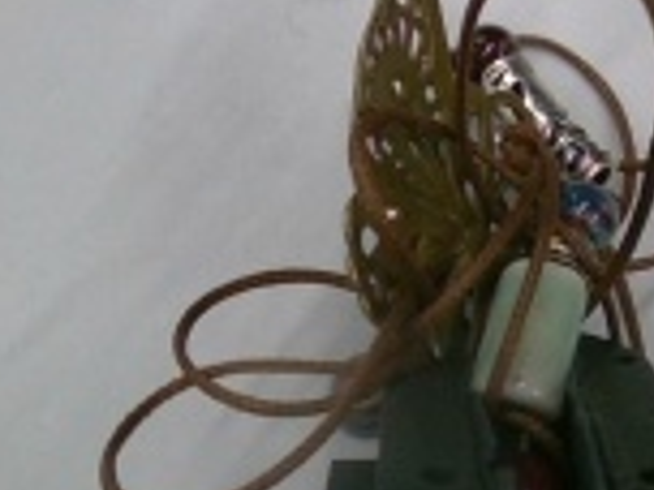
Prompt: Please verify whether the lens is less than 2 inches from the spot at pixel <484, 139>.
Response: No

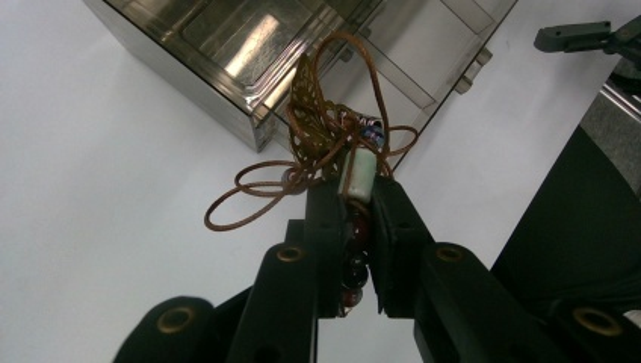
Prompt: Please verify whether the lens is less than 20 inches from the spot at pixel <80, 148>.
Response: Yes

